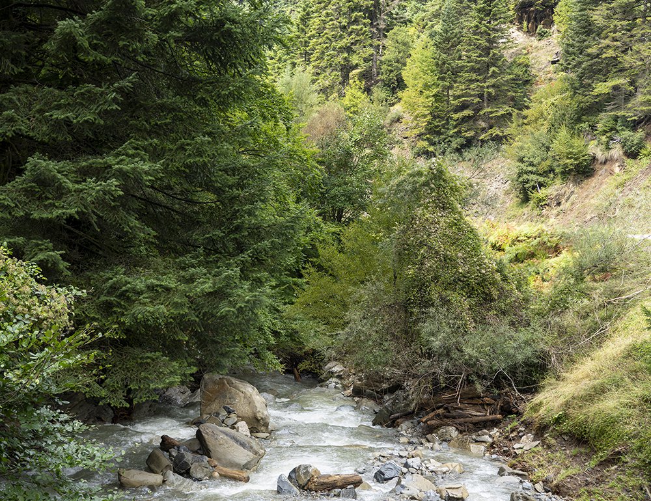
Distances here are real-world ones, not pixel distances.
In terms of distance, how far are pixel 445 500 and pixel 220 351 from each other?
3.66 metres

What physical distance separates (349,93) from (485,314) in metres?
29.1

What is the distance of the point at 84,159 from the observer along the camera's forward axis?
6238 mm

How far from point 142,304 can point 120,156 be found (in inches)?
73.6

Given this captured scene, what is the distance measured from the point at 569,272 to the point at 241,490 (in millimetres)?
8049

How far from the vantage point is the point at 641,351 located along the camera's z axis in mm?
6965

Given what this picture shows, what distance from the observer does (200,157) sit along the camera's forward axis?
6.79 meters

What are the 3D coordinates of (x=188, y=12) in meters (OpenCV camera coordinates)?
(-1.91, -3.31, 6.62)

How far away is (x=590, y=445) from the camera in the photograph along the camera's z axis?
6.73m

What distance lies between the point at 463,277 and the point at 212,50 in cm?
678

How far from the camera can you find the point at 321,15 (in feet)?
146

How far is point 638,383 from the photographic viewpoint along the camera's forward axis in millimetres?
6621

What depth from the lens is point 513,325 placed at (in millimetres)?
10109

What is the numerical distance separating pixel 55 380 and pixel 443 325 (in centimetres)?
695

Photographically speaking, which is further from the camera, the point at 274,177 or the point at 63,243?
the point at 274,177

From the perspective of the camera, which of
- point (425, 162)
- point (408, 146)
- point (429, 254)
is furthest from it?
point (408, 146)

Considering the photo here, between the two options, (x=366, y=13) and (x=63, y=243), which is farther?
(x=366, y=13)

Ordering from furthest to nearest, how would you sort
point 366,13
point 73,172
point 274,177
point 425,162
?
point 366,13
point 425,162
point 274,177
point 73,172

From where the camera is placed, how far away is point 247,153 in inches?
376

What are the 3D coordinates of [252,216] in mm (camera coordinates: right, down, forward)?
(-1135, -534, 7434)

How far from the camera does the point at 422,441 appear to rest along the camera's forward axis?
8.80 m

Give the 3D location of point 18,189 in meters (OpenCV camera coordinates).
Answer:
(-3.62, -0.72, 5.61)
